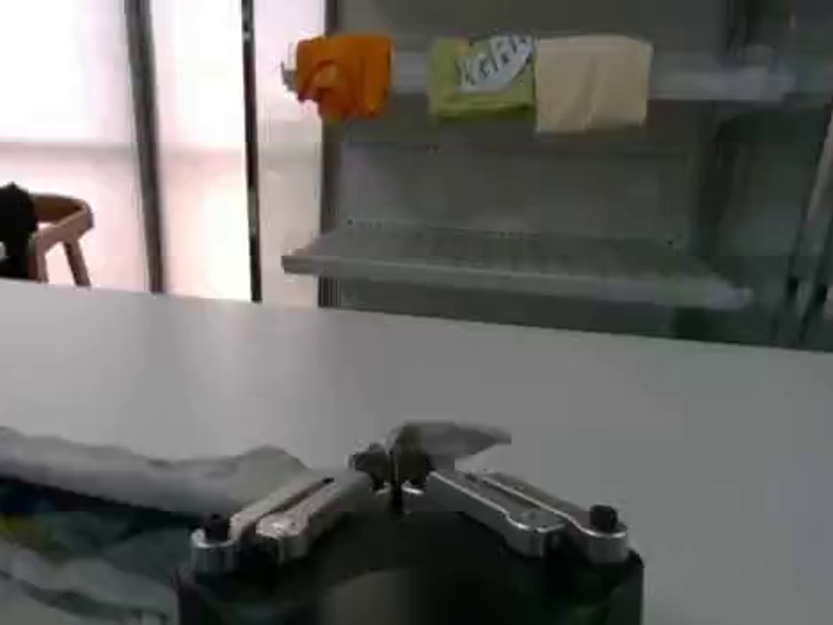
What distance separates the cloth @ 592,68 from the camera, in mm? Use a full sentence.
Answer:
The distance between the lens and the cloth @ 592,68 is 1011 mm.
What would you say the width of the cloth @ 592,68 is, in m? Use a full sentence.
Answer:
The span of the cloth @ 592,68 from edge to edge is 0.191 m.
